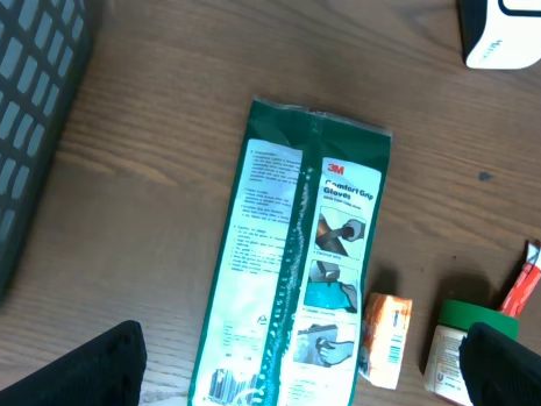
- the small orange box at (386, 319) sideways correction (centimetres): 7.4 right
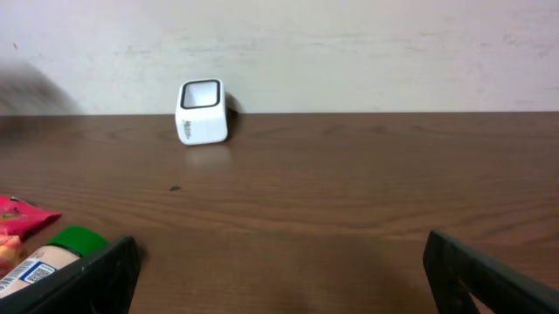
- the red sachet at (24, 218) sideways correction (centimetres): 31.4 left
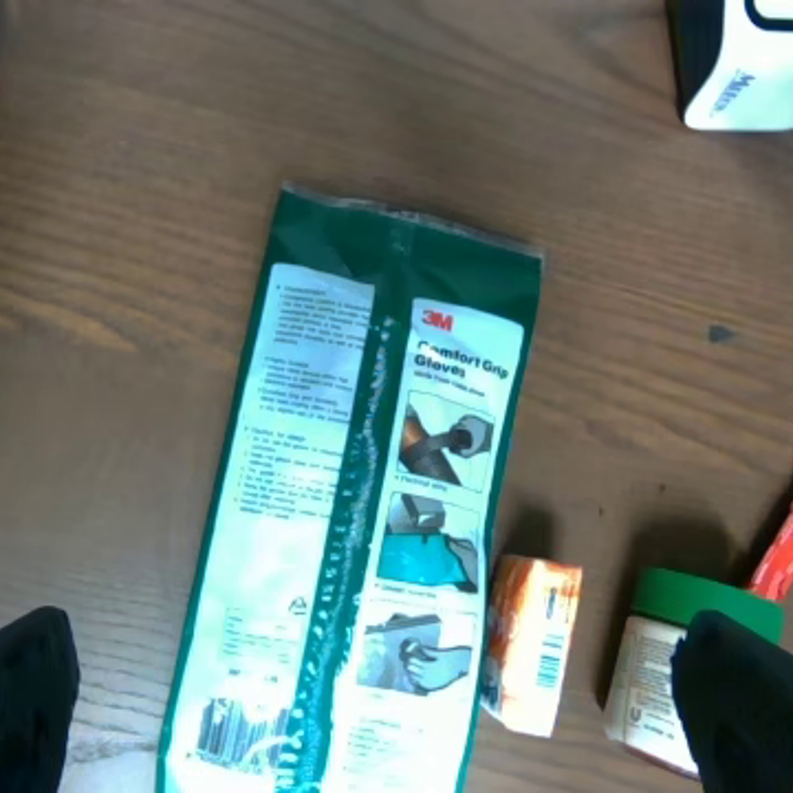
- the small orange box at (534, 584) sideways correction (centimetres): 7.4 right
